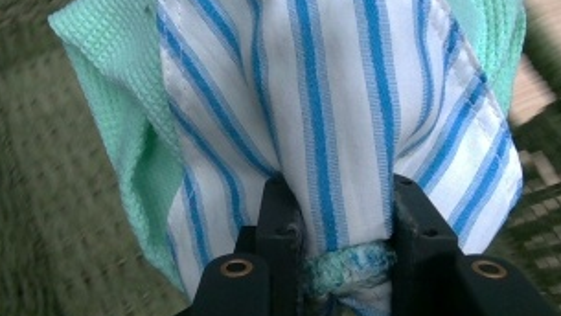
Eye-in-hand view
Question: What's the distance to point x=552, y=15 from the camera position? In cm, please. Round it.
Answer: 30cm

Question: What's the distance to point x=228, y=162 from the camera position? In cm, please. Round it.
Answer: 10cm

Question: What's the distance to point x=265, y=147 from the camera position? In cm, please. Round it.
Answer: 10cm

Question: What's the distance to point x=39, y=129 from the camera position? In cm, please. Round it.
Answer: 27cm

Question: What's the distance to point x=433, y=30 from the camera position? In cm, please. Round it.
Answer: 9cm

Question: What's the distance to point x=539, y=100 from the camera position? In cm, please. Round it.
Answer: 27cm

